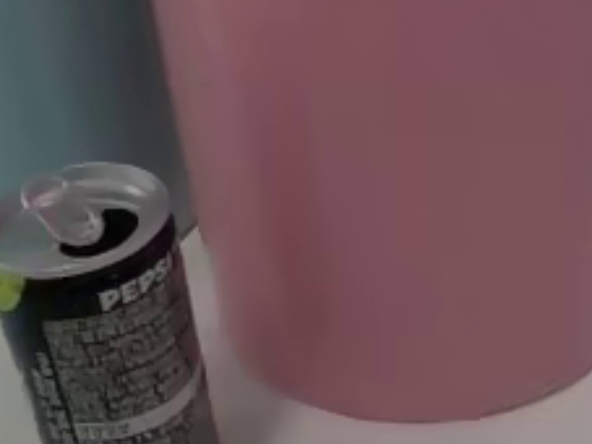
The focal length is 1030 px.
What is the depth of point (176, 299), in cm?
27.2
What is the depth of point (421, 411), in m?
0.327
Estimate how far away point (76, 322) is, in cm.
25.8
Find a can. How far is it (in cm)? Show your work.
Position in the image: (95, 296)
Edges: (22, 374), (195, 336)
Apparent span = sqrt((195 - 22)**2 + (374 - 336)**2) = 177 px
Physical span ~ 4.8 cm
Distance = focal length * physical span / apparent span = 1030 * 4.8 / 177 = 27.9 cm
